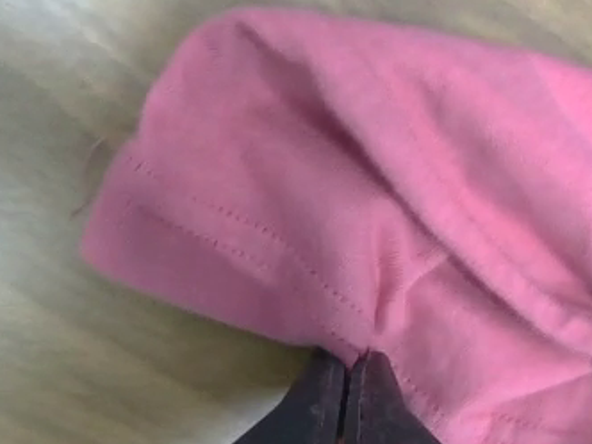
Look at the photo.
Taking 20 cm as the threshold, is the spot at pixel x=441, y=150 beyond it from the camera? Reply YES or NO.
NO
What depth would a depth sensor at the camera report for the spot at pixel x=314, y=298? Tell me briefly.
Roughly 13.8 cm from the viewpoint.
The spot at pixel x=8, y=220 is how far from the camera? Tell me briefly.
Roughly 13.2 cm from the viewpoint.
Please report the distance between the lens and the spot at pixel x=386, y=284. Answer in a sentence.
I'd estimate 14.1 cm.
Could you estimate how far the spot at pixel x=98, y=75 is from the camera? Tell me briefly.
Looks like 13.0 cm.
